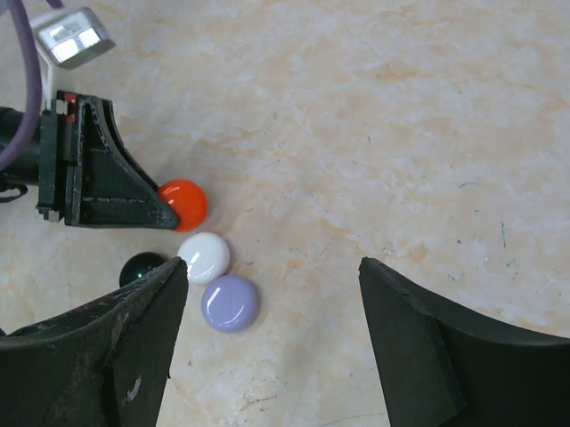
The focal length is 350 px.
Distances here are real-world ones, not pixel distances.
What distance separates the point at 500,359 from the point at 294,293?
0.264m

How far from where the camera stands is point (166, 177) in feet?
1.236

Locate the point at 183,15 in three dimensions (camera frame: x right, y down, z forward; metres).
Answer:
(-0.137, -0.272, 0.467)

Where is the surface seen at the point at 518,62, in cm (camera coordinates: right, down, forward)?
(25.1, -16.5, 37.0)

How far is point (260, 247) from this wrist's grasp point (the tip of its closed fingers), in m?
0.186

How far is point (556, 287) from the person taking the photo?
0.287 metres

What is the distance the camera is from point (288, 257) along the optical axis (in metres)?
0.327

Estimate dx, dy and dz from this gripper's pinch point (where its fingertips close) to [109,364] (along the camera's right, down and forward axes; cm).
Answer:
(-3.6, 1.4, -7.0)

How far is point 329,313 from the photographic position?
30.4cm

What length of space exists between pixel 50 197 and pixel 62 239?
0.137 m

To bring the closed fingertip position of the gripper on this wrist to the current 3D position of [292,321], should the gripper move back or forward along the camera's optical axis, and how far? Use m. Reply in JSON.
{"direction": "forward", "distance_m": 0.157}

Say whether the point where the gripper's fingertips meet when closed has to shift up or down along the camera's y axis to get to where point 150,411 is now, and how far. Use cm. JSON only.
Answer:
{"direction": "down", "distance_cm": 3.9}

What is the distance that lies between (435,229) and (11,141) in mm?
342

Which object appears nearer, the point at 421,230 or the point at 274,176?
the point at 421,230

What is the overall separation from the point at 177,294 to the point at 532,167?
34.5 centimetres

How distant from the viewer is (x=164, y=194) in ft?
1.003

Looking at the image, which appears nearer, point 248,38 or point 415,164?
point 415,164

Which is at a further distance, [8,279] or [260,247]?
[8,279]

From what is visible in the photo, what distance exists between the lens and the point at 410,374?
0.094 m

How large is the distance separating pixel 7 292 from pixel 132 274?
0.152m

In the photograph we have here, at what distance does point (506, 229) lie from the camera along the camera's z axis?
1.015ft

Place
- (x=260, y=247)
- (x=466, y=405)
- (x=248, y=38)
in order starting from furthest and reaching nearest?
(x=248, y=38)
(x=260, y=247)
(x=466, y=405)

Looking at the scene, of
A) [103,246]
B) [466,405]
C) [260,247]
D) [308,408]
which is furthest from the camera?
[103,246]

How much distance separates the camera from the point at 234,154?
37.6cm

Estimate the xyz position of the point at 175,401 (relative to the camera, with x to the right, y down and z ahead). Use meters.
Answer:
(-0.093, 0.158, 0.295)

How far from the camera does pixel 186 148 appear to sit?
0.388 metres

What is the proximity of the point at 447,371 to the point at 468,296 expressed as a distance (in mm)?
253
